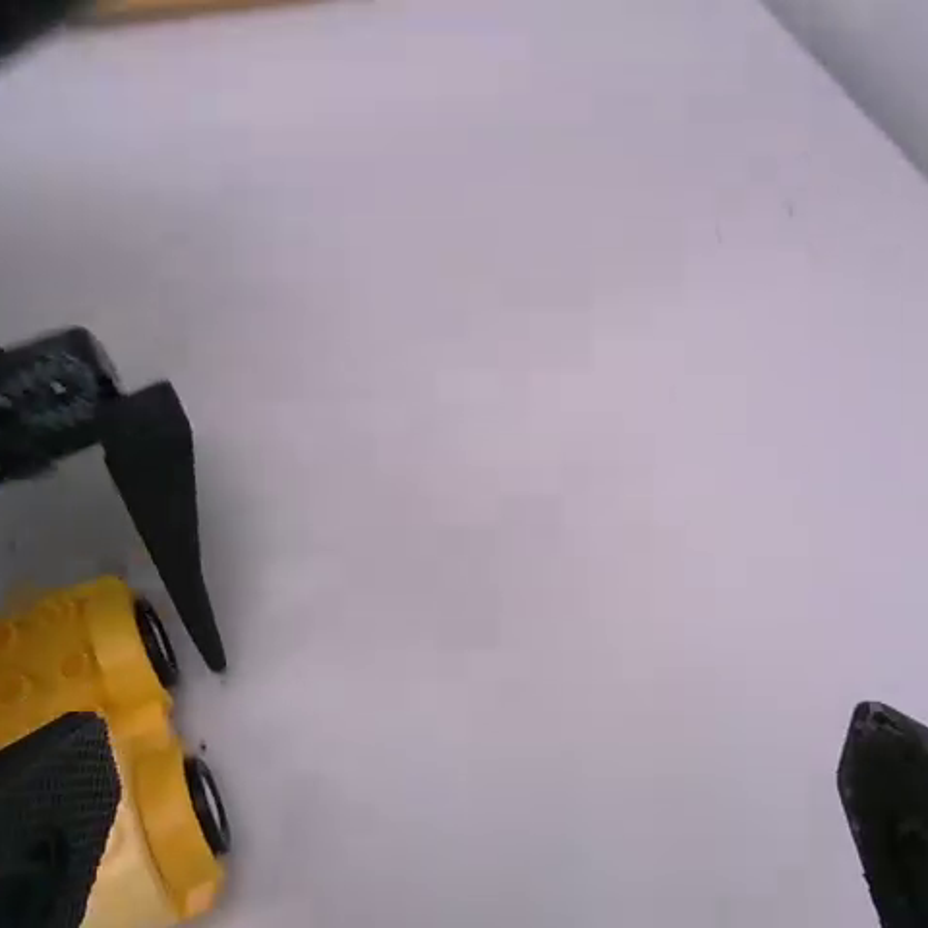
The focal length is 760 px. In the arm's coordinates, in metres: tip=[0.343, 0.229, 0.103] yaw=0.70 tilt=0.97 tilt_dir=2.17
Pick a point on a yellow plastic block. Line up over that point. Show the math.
Yellow plastic block: at (6, 675)
Going straight down, the gripper lands at: (411, 831)
Error right in the image ≈ -0.110 m
Error up in the image ≈ 0.035 m
Image right, in the arm's axes = (cos(yaw), sin(yaw)) = (cos(0.70), sin(0.70)) = (0.765, 0.644)
Image up, in the arm's axes = (-sin(yaw), cos(yaw)) = (-0.644, 0.765)
Move = error right × image right + error up × image up = -0.110 × (0.765, 0.644) + 0.035 × (-0.644, 0.765) = (-0.107, -0.044) m
New position = tip + move = (0.343, 0.229) + (-0.107, -0.044) = (0.236, 0.185) m
Distance to move = √((-0.107)² + (-0.044)²) = 0.116 m
Lined up to begin with (within 0.02 m)? 0.116 ≥ 0.02, so no
